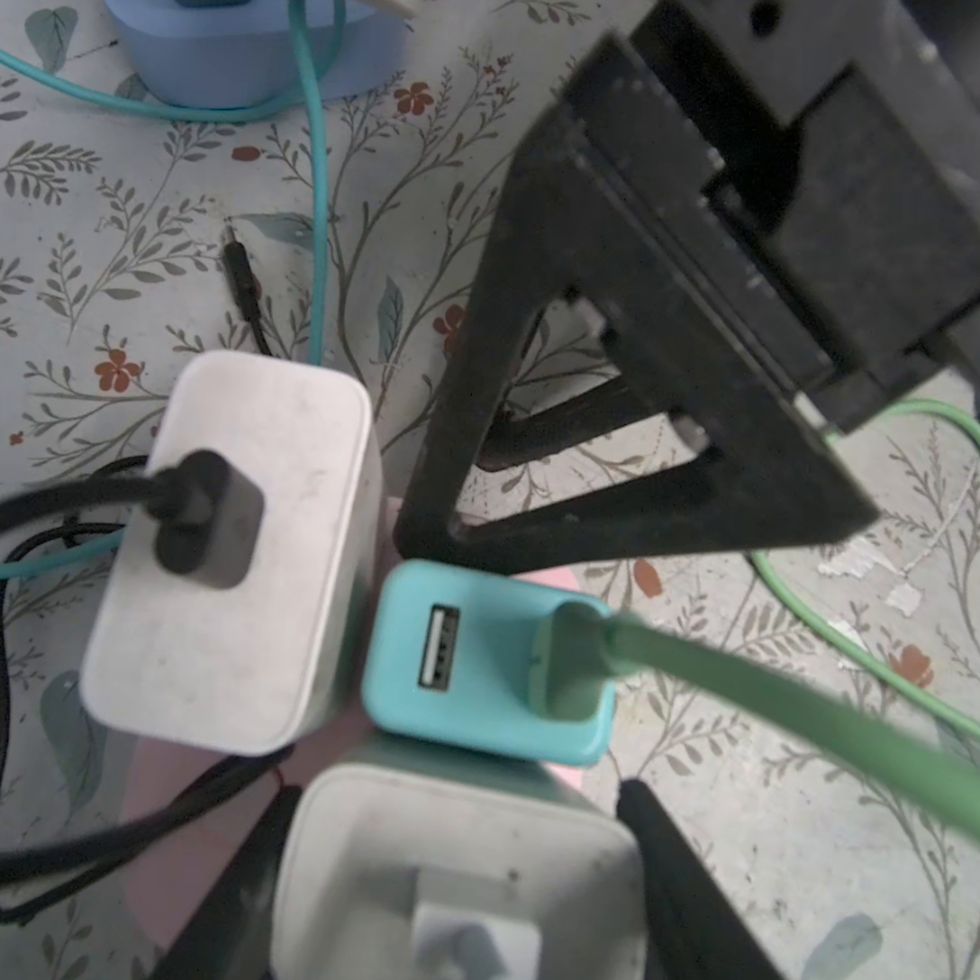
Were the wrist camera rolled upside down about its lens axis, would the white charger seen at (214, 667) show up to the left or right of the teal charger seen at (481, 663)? right
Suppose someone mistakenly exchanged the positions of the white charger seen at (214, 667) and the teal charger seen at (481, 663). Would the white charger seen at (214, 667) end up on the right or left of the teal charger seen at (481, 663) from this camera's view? right
